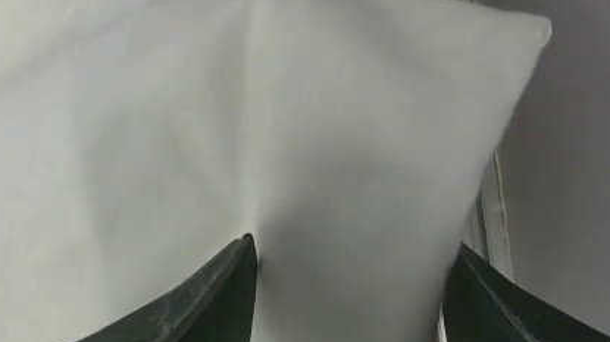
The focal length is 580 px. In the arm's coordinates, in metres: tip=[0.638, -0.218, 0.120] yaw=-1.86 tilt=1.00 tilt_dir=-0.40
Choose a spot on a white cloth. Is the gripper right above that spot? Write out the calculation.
White cloth: at (130, 88)
Where the gripper would land: (347, 254)
Offset right in the image ≈ -0.064 m
Offset up in the image ≈ 0.054 m
Image right, in the arm's axes = (cos(yaw), sin(yaw)) = (cos(-1.86), sin(-1.86)) = (-0.285, -0.958)
Image up, in the arm's axes = (-sin(yaw), cos(yaw)) = (0.958, -0.285)
Move = offset right * image right + offset up * image up = -0.064 * (-0.285, -0.958) + 0.054 * (0.958, -0.285) = (0.070, 0.046) m
New position = tip + move = (0.638, -0.218) + (0.070, 0.046) = (0.708, -0.172) m
Distance to move = sqrt(0.070^2 + 0.046^2) = 0.084 m
Lined up (within 0.02 m)? 0.084 >= 0.02, so no
